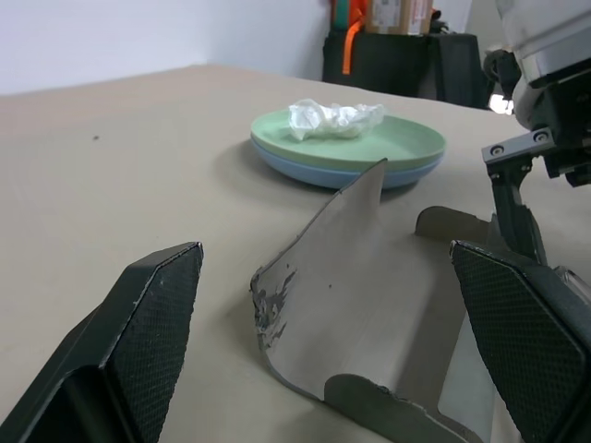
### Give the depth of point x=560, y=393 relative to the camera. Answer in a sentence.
Seen from the camera, point x=560, y=393 lies at a depth of 61 mm.

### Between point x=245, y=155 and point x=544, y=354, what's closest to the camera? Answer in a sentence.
From the camera's viewpoint, the closer of point x=245, y=155 and point x=544, y=354 is point x=544, y=354.

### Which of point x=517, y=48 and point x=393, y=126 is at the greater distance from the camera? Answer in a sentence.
Between point x=517, y=48 and point x=393, y=126, the more distant from the lens is point x=393, y=126.

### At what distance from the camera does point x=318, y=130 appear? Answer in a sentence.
Along the camera's viewing axis, point x=318, y=130 is 380 mm out.

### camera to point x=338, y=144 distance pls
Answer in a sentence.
Measured from the camera, point x=338, y=144 is 379 mm away.

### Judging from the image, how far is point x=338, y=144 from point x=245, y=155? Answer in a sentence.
The straight-line distance between point x=338, y=144 and point x=245, y=155 is 97 mm.

